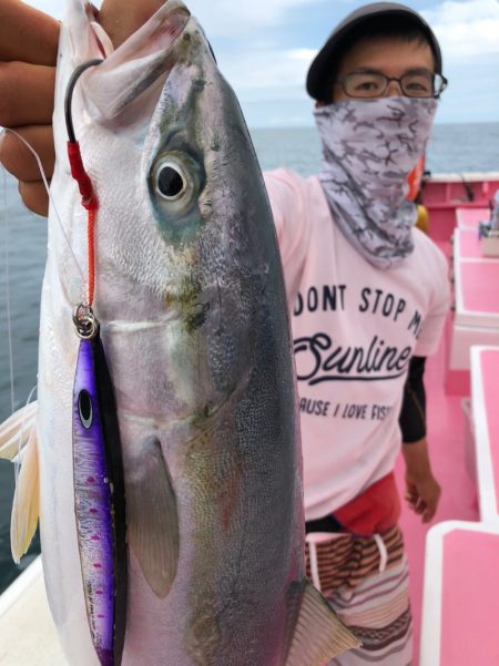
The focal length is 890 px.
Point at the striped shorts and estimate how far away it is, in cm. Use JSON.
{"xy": [366, 593], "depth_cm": 163.6}
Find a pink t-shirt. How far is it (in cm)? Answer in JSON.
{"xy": [352, 339], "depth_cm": 157.0}
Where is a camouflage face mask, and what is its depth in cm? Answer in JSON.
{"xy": [373, 171], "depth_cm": 159.4}
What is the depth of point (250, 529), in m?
1.048
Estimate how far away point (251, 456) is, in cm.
103.6
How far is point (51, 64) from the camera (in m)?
1.043
